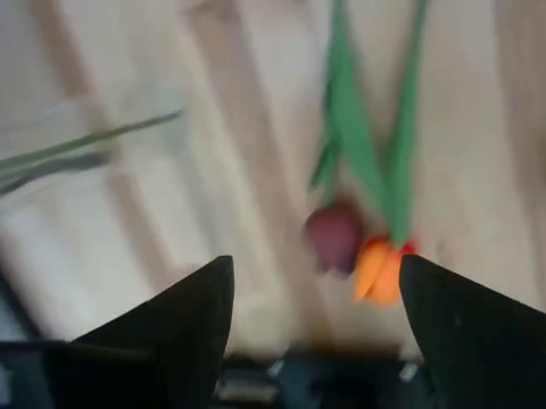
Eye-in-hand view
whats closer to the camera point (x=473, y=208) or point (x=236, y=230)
point (x=473, y=208)
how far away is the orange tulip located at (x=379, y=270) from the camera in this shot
approximately 9.2 inches
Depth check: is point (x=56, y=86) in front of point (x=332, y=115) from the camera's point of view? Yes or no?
no
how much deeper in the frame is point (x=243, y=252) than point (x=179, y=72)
approximately 2.0 inches
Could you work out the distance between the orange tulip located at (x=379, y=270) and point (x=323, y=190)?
approximately 2.6 inches
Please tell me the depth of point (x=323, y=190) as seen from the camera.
approximately 10.1 inches
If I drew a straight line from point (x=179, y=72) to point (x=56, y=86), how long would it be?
approximately 4.5 inches
